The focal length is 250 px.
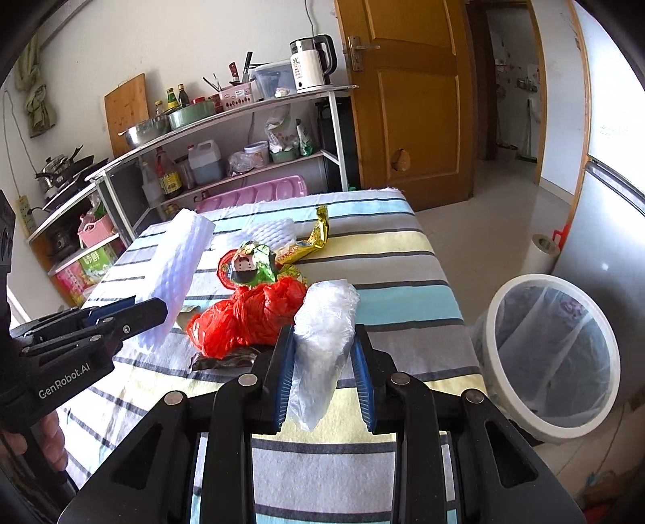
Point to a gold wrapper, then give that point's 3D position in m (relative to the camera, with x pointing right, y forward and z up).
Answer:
[318,231], at (-0.003, 0.311, 0.049)

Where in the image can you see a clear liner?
(552, 355)

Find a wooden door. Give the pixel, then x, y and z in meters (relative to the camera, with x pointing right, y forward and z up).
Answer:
(403,100), at (0.392, 0.931, 0.809)

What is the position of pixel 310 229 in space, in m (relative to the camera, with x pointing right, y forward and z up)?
(-0.016, 0.356, 0.061)

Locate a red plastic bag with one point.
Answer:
[250, 315]

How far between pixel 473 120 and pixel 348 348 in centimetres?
157.4

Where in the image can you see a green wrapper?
(258, 262)

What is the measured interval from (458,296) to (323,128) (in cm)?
102.2

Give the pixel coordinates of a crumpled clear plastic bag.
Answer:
(324,327)

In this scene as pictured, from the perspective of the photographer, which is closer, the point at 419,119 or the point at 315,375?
the point at 315,375

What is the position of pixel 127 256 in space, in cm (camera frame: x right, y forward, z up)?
(-41.3, 41.4, 3.2)

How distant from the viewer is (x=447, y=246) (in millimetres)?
1067

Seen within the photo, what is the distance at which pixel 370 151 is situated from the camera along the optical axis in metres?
1.068

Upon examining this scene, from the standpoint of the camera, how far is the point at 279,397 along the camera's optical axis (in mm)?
72

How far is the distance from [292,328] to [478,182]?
2.103 metres

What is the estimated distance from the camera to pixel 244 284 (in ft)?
0.757

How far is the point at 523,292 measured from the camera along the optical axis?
0.874ft

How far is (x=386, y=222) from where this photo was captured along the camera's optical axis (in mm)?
336

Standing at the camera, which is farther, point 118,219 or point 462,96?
point 462,96

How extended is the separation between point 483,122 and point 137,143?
2.936 metres

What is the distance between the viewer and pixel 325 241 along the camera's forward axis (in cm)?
30.2

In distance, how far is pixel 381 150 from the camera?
1076 mm
